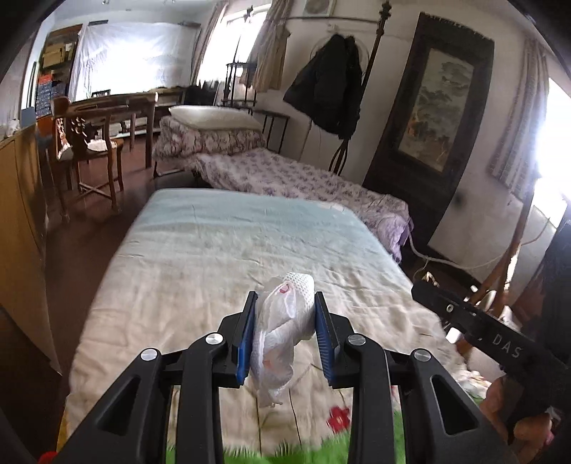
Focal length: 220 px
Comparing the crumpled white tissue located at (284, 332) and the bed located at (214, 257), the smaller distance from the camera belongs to the crumpled white tissue.
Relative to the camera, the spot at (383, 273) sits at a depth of 36 centimetres.
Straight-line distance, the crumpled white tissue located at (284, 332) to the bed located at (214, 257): 22 centimetres.
